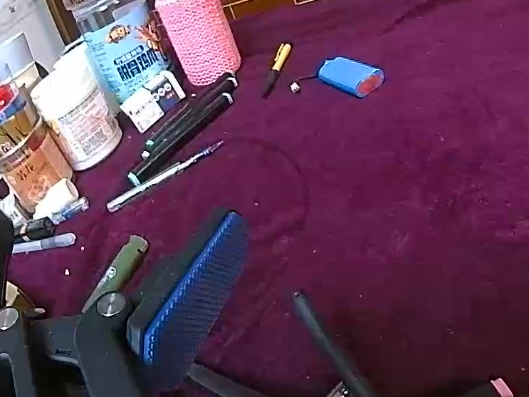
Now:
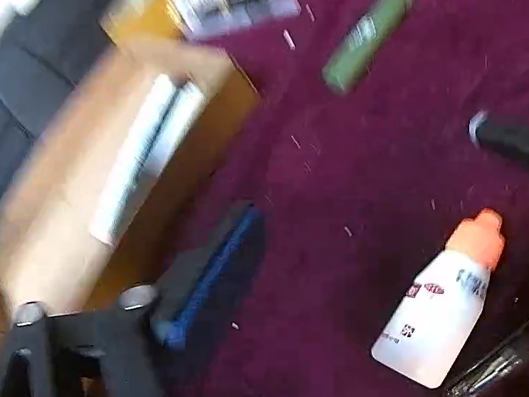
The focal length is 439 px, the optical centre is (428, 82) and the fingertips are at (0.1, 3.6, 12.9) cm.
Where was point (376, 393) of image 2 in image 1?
out of view
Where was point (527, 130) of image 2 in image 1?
[210, 367]
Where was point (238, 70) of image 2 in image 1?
[23, 299]
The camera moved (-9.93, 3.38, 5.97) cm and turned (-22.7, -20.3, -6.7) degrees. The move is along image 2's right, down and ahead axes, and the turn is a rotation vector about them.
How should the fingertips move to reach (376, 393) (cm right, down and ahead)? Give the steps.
In image 1: out of view, so can't triangulate
Depth by eye ≈ 14.0 cm
Right of the camera ≈ -2.0 cm
Down from the camera ≈ 12.2 cm
From the fingertips = (right, down, depth) - fingertips = (-2.0, 12.2, 14.0) - (0.1, 3.6, 12.9) = (-2.1, 8.6, 1.1) cm
If I closed now, would that point be between the fingertips? no
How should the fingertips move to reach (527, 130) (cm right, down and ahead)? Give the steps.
In image 1: (210, 367)
Lens distortion: too large to triangulate
Depth by eye ≈ 18.2 cm
Right of the camera = (x - centre x) · depth / focal length = (527 - 428) · 18.2 / 439 = 4.1 cm
Down from the camera = (y - centre y) · depth / focal length = (130 - 82) · 18.2 / 439 = 2.0 cm
From the fingertips = (right, down, depth) - fingertips = (4.1, 2.0, 18.2) - (0.1, 3.6, 12.9) = (4.0, -1.6, 5.3) cm
If I closed now, would that point be between the fingertips? no
